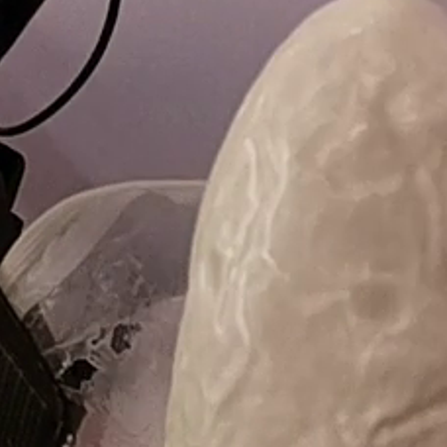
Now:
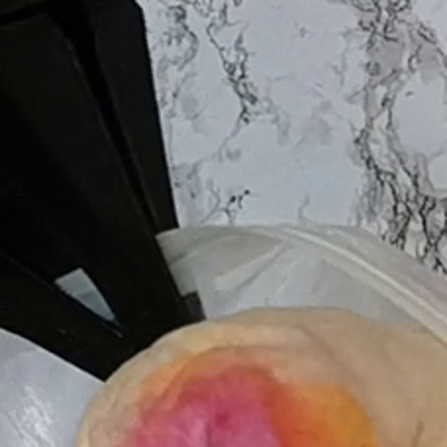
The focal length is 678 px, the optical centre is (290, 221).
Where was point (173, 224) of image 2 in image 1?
moved
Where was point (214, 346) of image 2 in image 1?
moved
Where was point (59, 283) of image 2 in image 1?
moved
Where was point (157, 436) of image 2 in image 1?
moved
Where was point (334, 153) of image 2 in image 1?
out of view
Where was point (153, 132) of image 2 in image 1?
moved
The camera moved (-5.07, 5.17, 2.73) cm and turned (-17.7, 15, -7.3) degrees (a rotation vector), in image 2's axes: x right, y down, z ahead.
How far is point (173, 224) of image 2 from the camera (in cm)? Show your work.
In image 1: it moved, so can't triangulate
Depth ~ 12.8 cm
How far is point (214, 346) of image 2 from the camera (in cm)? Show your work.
In image 1: it moved, so can't triangulate
Depth ~ 7.2 cm
